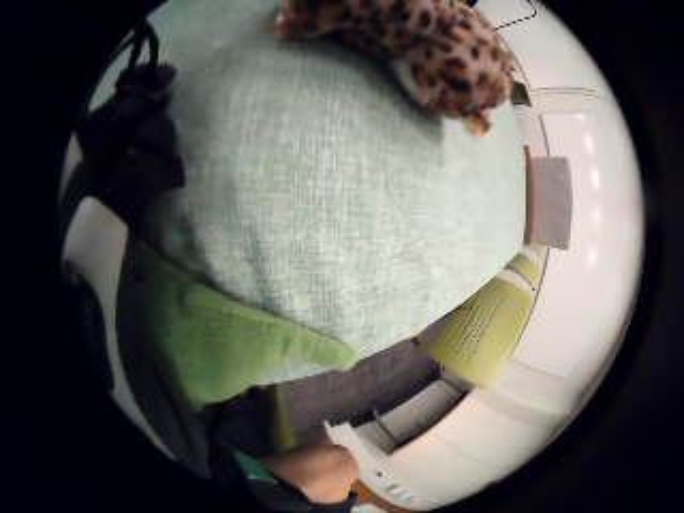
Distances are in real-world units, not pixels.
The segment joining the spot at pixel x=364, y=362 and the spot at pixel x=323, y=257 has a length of 97.7 centimeters.
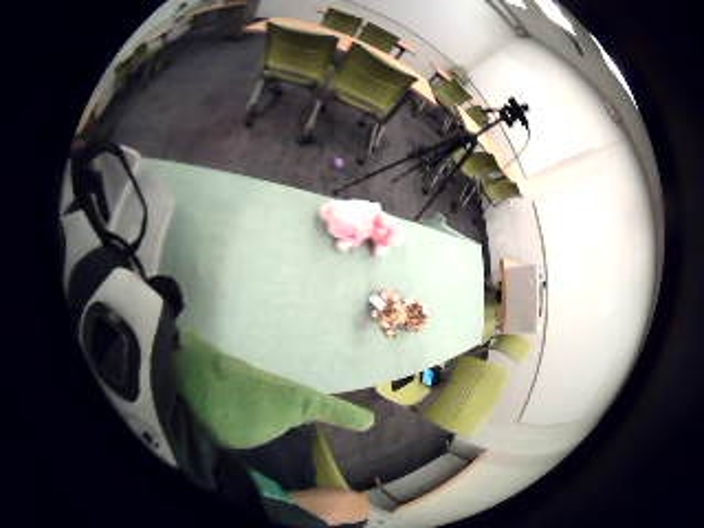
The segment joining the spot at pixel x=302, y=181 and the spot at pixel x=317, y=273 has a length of 97.4 centimeters.
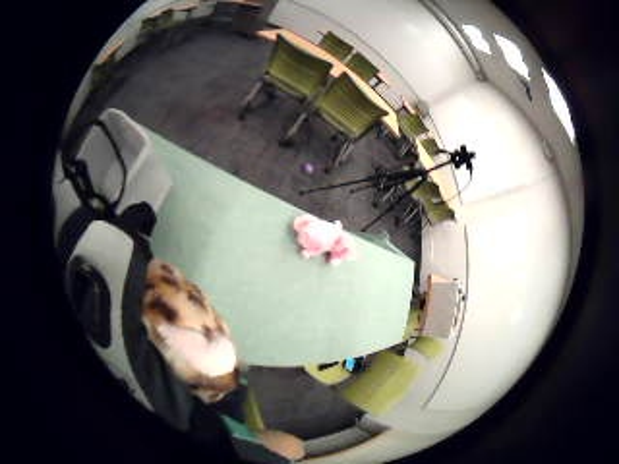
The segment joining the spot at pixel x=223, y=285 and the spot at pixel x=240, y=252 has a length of 8.6 centimeters.
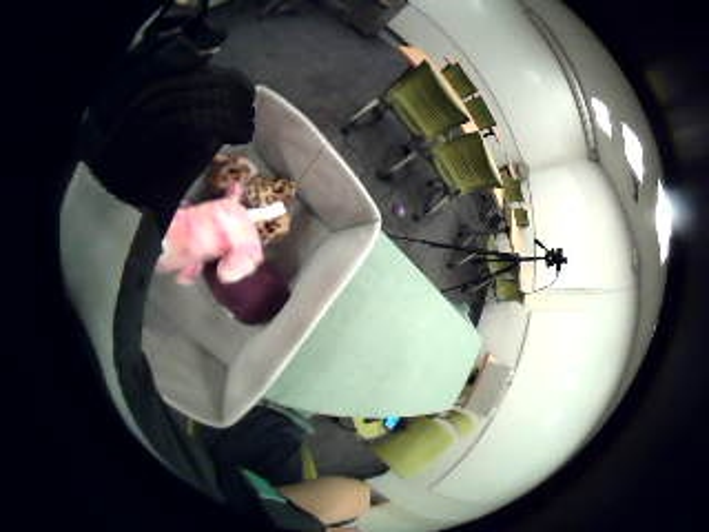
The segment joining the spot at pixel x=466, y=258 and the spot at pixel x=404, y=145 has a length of 130.0 centimeters.
